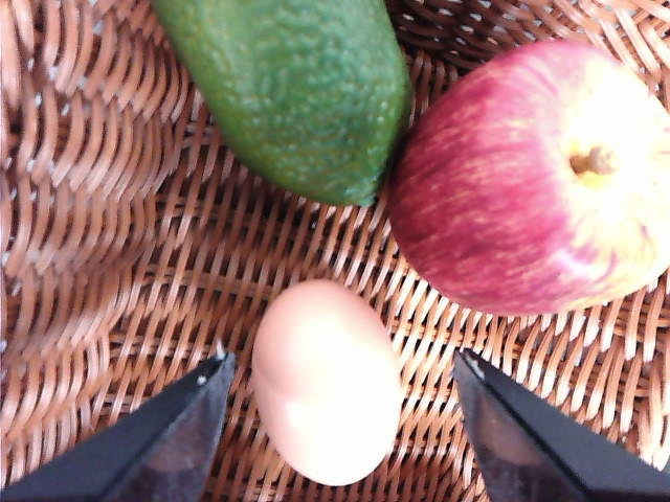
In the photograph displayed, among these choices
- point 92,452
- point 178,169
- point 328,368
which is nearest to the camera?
point 92,452

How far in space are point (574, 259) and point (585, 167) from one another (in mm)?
20

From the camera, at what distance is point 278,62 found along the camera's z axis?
0.331 ft

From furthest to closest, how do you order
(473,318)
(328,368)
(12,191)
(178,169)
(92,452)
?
(473,318) → (178,169) → (328,368) → (12,191) → (92,452)

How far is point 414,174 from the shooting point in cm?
12.1

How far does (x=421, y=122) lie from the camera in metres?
0.124

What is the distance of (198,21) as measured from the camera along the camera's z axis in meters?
0.100

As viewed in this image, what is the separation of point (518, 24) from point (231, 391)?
15.0cm

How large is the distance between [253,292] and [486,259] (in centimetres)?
8.1

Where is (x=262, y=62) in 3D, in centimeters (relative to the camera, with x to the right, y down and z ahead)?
(-1.8, -4.0, 10.1)

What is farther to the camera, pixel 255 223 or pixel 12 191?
pixel 255 223

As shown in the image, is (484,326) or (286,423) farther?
(484,326)

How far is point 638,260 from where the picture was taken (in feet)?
0.352

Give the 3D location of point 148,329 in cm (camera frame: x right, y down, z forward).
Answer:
(-6.3, 2.5, 15.1)

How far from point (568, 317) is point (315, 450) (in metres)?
0.096

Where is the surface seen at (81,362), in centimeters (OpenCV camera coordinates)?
(-7.6, 3.2, 13.5)

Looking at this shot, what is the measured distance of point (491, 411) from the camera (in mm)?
101

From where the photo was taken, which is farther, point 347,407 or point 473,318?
point 473,318

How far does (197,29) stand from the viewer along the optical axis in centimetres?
10.1

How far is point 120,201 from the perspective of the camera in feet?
0.433

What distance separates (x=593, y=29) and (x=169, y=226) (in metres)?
0.140

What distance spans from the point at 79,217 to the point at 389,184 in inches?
3.20

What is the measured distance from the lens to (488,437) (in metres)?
0.103
